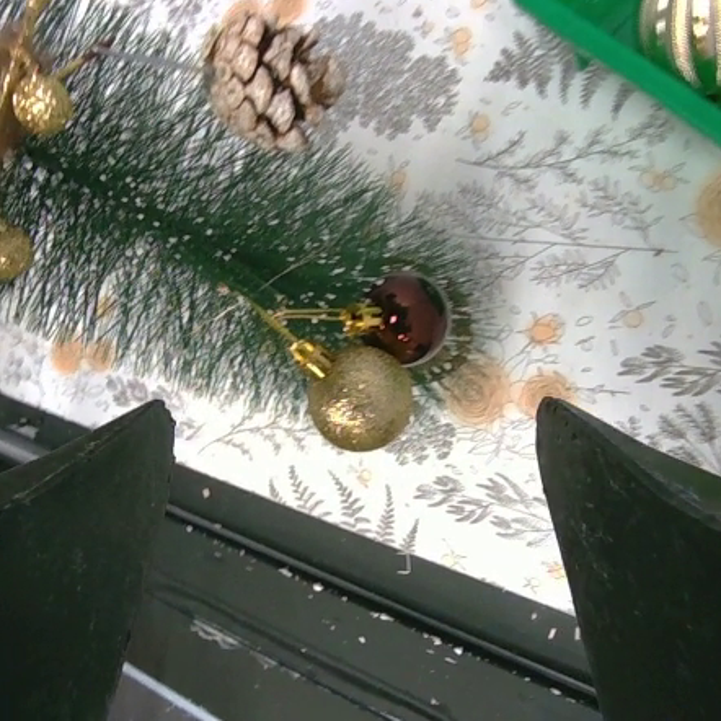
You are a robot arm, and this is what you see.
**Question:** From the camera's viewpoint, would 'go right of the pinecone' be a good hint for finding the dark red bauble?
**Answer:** yes

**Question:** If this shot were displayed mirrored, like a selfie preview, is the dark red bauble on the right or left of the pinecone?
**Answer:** left

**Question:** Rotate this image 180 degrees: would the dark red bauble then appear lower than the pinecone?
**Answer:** no

